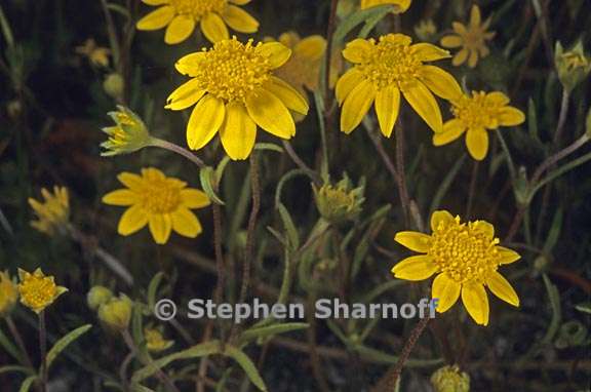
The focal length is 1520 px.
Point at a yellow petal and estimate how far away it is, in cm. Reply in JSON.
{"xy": [237, 131], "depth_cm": 22.7}
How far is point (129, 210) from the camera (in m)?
0.277
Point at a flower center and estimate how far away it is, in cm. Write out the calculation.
Pixel: (233, 70)
Endpoints: (195, 78), (269, 62)
Apparent span = √((269 - 195)² + (78 - 62)²) = 76 px
Physical span ≈ 1.1 cm
Distance = focal length × physical span / apparent span = 1520 × 1.1 / 76 = 22.0 cm
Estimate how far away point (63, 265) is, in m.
0.302
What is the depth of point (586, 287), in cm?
28.9
